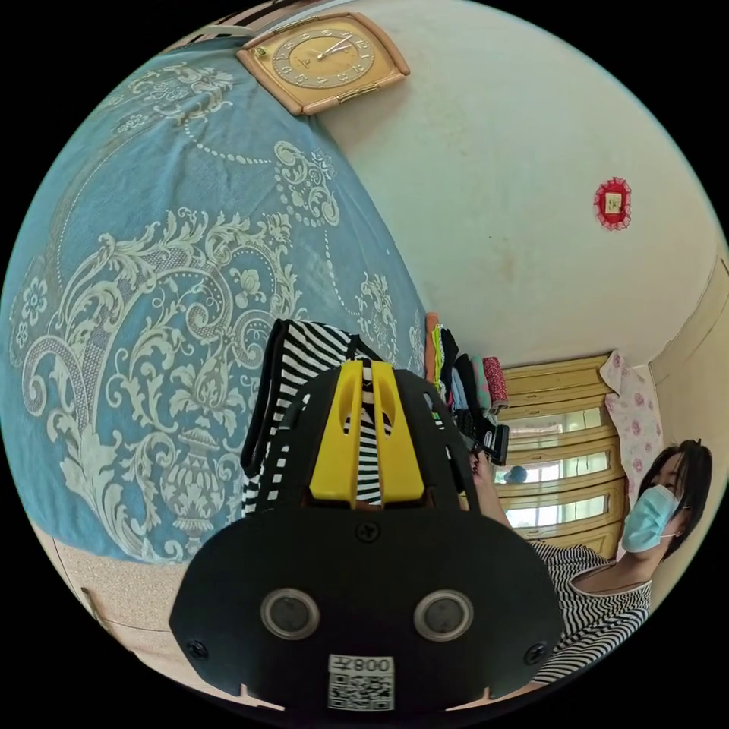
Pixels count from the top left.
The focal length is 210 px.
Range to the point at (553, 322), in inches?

About 46.1in.

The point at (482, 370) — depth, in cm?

About 139.5cm.

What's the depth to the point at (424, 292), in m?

About 1.135m.

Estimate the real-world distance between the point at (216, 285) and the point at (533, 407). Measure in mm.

About 2147mm.

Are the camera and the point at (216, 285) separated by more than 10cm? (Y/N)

Y.

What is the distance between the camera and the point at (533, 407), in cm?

About 152.6cm.

